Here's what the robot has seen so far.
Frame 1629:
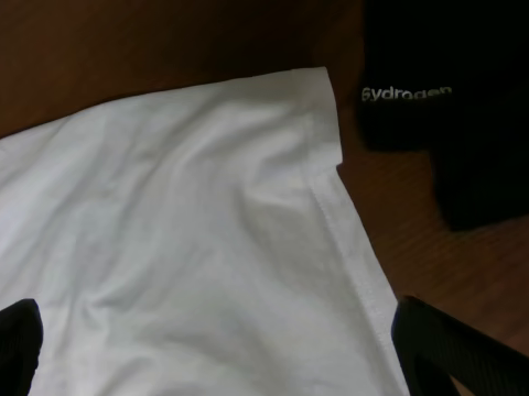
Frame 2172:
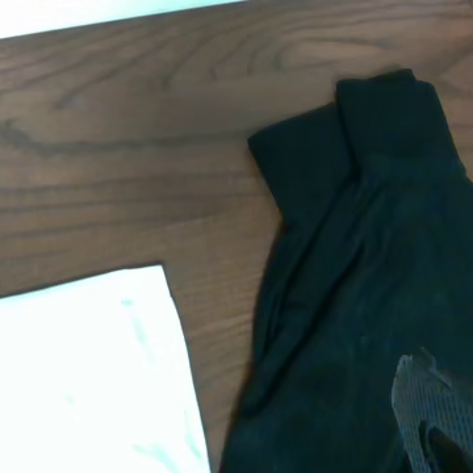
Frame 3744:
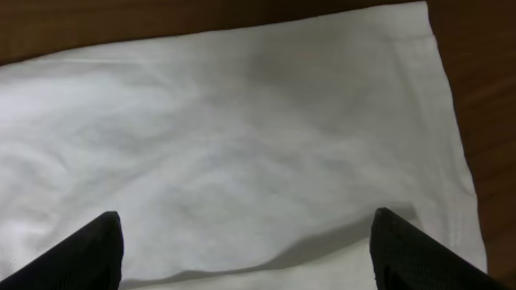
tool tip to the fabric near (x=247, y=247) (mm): 112
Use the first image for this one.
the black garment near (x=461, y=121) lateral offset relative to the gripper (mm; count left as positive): -140
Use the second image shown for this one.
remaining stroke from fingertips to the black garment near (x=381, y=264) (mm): 181
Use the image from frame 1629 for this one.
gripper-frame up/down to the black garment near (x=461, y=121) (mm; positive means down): -26
